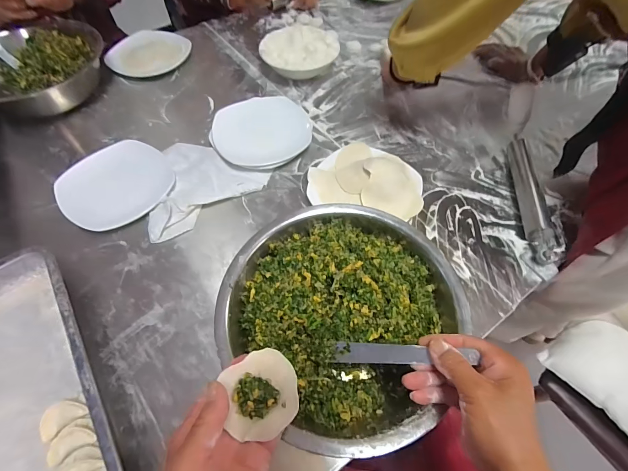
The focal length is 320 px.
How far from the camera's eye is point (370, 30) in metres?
0.880

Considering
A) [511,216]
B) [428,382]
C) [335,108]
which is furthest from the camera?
[335,108]

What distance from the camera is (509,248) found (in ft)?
1.687

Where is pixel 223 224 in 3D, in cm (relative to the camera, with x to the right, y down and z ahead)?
(-15.0, -1.8, 53.3)

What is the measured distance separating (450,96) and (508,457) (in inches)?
27.79

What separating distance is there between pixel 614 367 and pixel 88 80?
1153mm

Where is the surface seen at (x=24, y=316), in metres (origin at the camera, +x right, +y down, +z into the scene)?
(-0.409, 0.114, 0.455)

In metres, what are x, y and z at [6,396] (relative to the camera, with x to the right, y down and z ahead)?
(-0.390, 0.204, 0.408)

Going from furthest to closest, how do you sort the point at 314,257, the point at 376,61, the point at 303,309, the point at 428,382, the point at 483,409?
the point at 376,61, the point at 314,257, the point at 303,309, the point at 428,382, the point at 483,409

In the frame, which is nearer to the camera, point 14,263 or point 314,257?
point 314,257

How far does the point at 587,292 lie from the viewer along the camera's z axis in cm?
55.5

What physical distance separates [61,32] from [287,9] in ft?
1.869

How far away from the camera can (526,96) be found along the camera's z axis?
554mm

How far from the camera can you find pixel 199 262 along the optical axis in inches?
19.57

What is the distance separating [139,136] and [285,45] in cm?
38.4

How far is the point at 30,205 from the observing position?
587 mm

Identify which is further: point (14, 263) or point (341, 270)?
point (14, 263)

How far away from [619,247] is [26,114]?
1.058m

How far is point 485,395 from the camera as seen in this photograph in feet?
0.844

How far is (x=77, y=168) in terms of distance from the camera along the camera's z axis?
572mm

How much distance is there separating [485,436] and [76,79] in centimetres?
90.0

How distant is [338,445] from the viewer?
0.998 ft

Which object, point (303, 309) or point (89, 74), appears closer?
point (303, 309)
